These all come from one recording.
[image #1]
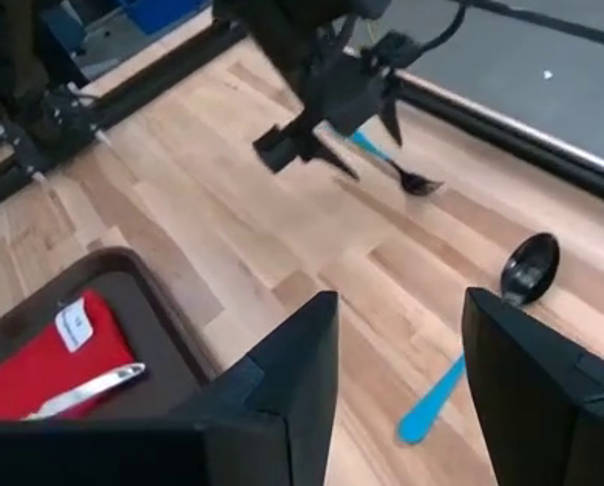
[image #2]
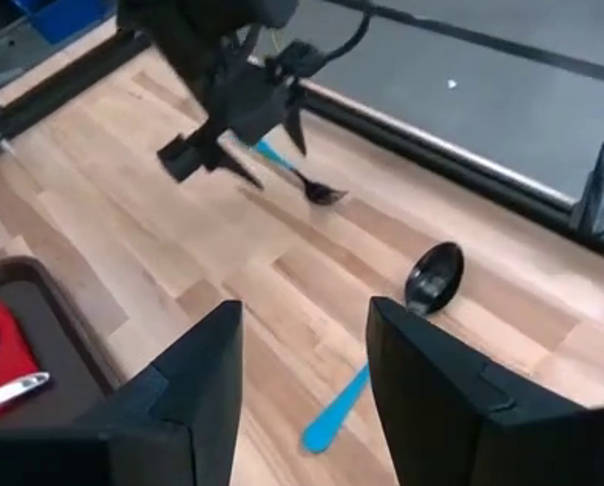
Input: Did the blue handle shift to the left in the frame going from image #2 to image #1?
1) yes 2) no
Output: 2) no
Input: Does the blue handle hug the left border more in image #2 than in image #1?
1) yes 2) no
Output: 1) yes
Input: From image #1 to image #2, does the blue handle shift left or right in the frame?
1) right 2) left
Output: 2) left
